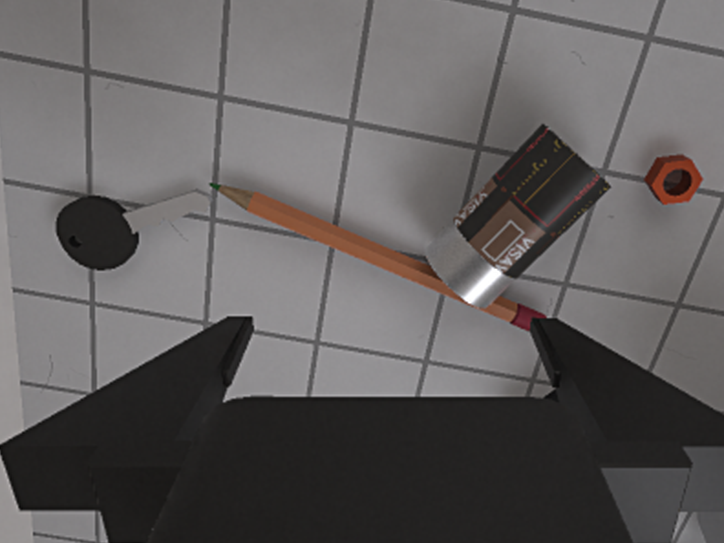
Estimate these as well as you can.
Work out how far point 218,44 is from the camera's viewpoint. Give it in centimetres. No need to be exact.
About 17 cm.

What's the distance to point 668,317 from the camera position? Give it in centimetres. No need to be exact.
19 cm, roughly.

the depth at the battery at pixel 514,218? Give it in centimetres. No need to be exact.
Maybe 15 cm.

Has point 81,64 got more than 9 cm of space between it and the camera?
Yep.

